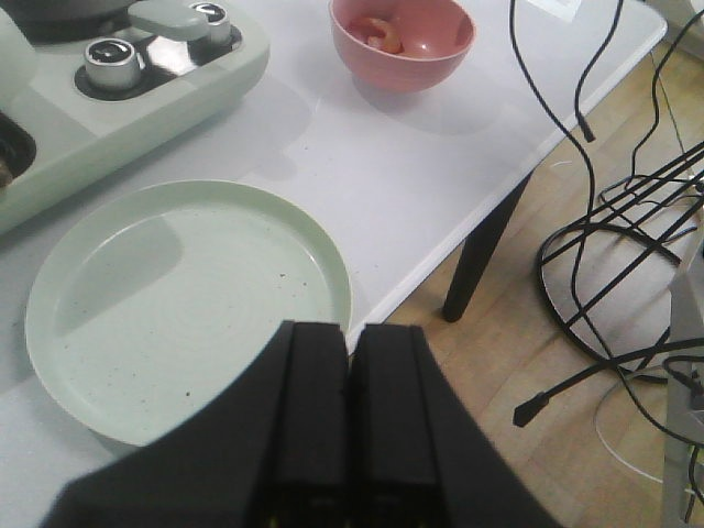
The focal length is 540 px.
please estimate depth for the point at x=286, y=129 46.2 centimetres
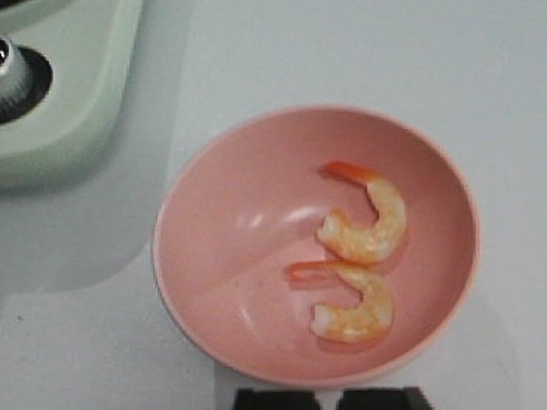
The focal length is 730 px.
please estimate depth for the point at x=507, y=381 31.6 centimetres
